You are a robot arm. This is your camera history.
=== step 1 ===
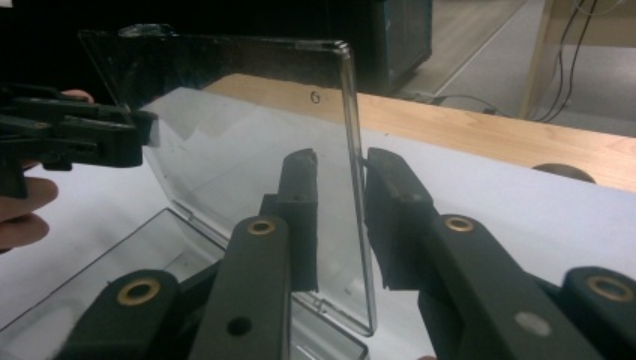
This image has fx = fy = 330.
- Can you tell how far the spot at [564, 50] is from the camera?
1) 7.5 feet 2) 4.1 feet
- 2
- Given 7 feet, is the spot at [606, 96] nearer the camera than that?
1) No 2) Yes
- 2
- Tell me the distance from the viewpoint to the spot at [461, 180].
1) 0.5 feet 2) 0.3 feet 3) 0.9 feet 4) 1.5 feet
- 3
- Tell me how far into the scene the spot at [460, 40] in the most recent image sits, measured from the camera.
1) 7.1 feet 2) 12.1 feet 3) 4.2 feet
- 1
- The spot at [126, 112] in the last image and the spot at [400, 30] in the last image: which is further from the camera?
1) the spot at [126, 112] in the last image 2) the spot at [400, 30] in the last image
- 2
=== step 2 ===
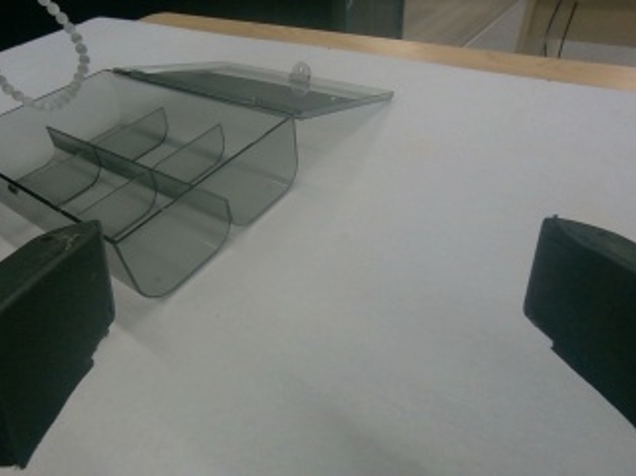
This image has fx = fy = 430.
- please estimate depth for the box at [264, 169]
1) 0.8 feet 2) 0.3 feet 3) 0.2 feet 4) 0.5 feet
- 1
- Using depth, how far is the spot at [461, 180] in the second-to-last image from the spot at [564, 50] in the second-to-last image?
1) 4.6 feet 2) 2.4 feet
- 1
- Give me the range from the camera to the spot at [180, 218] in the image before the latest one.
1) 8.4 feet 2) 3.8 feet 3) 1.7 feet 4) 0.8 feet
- 4
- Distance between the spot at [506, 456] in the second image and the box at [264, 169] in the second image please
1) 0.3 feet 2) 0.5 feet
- 2
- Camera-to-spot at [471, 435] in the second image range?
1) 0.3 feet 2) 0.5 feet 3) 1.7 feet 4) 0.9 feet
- 2
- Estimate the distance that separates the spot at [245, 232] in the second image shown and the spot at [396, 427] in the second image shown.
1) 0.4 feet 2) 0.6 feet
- 1
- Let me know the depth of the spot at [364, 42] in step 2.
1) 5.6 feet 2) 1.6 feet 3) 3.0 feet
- 2
